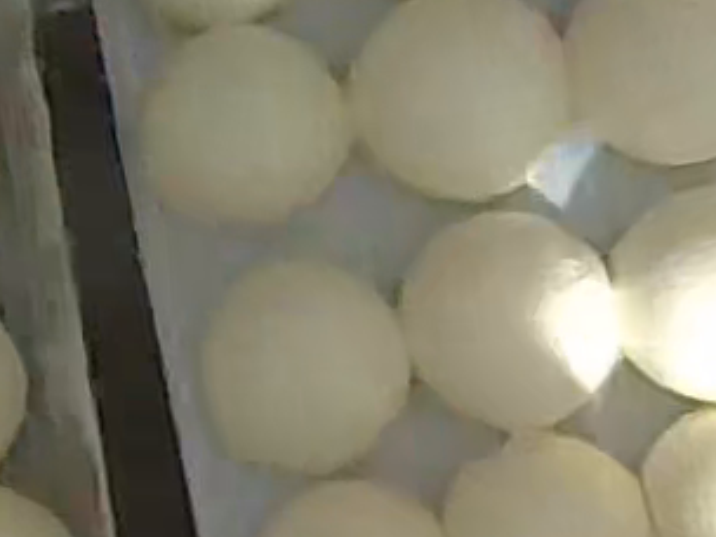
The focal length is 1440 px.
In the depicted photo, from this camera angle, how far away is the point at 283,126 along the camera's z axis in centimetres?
61.7

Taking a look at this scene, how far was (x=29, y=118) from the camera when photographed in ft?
2.163

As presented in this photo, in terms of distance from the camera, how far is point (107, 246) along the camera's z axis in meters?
0.657

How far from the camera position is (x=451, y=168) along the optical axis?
24.49 inches

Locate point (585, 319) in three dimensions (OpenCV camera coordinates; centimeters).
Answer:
(9.2, 2.1, 58.6)

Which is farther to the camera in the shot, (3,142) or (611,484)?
(3,142)

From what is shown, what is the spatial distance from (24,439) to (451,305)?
20.4cm

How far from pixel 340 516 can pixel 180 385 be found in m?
0.098

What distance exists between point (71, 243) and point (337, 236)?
0.130 metres

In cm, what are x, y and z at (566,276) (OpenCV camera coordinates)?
(8.4, 0.3, 58.3)

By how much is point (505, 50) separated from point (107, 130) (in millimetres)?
185

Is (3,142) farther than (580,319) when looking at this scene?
Yes

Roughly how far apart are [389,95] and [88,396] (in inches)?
7.60

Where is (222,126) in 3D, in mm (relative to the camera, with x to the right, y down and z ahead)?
(-58, -61, 616)

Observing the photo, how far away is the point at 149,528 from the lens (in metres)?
0.650

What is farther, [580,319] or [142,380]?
[142,380]

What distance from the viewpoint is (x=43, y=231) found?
657 mm

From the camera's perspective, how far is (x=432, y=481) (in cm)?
60.5

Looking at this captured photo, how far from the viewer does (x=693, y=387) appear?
23.83 inches

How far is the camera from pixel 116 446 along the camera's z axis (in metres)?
0.649

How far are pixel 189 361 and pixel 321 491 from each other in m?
0.084
